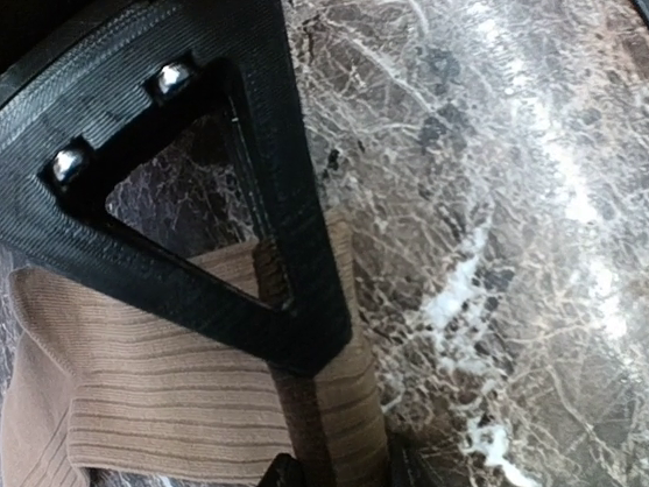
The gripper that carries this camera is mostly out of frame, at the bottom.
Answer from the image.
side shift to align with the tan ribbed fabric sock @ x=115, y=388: Left by 8.3 centimetres.
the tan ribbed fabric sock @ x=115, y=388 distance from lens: 12.4 centimetres.
